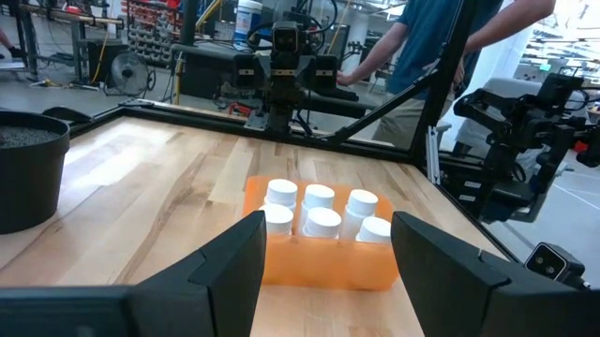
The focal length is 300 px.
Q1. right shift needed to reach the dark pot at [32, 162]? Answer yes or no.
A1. No

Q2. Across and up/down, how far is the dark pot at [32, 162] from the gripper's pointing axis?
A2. Left by 27.6 cm / down by 3.6 cm

